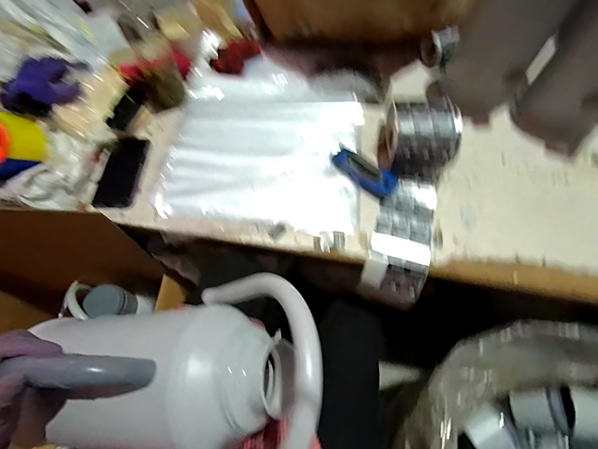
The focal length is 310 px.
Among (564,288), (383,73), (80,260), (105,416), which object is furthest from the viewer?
(80,260)

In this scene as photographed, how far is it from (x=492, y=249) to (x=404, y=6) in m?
0.504

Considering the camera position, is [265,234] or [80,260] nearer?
[265,234]

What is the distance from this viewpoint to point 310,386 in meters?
0.228

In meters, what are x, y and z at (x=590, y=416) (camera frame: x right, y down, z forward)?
(0.565, 0.371, 0.600)

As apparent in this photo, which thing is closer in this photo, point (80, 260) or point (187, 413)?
point (187, 413)

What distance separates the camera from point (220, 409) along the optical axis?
0.291 m

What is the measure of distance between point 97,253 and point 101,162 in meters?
0.520

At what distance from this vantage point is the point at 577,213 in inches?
21.83

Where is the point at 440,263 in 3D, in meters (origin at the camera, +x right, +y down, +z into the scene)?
(0.244, 0.067, 0.535)

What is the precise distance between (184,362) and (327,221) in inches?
13.68

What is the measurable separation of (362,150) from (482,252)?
0.972 feet

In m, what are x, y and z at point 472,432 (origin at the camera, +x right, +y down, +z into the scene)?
(0.328, 0.393, 0.584)

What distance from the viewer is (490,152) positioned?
636 millimetres

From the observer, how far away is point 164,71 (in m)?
0.653

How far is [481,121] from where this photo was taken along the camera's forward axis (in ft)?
2.176

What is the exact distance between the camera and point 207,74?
0.749m

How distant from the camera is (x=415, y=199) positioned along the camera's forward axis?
23.16 inches

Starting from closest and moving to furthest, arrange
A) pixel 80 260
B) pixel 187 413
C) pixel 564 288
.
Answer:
pixel 187 413
pixel 564 288
pixel 80 260

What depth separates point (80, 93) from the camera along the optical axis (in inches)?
26.33

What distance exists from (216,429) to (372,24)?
0.738 metres

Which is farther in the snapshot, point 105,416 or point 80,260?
point 80,260

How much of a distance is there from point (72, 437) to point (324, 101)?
69.1 centimetres
